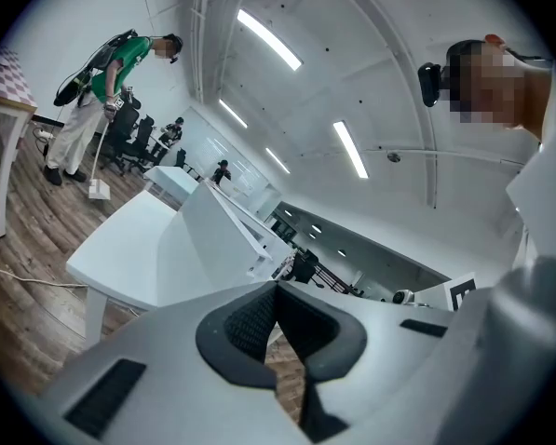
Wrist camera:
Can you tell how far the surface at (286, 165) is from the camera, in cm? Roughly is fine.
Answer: about 532 cm
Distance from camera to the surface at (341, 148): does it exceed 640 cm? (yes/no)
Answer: no
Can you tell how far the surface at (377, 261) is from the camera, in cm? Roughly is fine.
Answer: about 511 cm
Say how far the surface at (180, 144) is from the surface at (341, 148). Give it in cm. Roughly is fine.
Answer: about 514 cm
